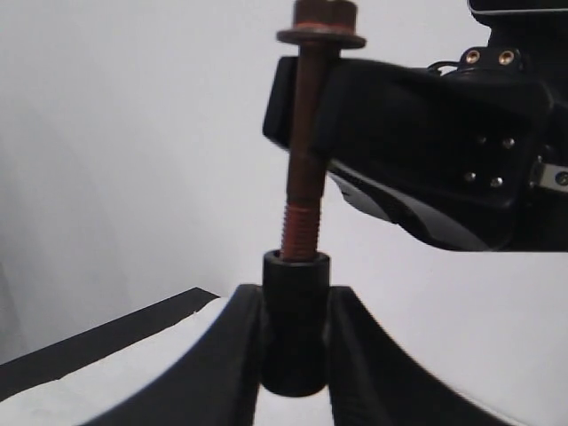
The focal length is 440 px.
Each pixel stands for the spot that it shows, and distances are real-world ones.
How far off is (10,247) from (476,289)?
1.089m

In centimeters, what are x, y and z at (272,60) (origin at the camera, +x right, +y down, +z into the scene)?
(-2.1, -21.7, 71.5)

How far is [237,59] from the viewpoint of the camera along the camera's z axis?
2.450 ft

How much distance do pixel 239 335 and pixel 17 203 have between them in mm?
1189

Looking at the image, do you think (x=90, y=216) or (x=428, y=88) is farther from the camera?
(x=90, y=216)

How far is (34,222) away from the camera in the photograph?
1073 millimetres

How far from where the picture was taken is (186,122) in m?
0.822

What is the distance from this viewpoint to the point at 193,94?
802 millimetres

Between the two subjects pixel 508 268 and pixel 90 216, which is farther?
pixel 90 216

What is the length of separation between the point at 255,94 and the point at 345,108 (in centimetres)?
66.8

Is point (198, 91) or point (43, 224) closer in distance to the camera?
point (198, 91)

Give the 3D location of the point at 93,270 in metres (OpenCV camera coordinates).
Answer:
(-0.440, 0.176, 1.015)

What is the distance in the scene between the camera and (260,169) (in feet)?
2.516

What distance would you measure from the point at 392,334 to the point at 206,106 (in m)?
0.505

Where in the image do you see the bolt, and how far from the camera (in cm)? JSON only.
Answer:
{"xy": [305, 150], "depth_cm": 10.2}

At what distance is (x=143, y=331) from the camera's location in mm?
699

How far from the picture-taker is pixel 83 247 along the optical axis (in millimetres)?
1015

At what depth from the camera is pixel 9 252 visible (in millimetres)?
1130

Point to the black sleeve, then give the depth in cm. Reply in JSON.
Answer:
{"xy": [295, 324], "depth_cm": 10.2}
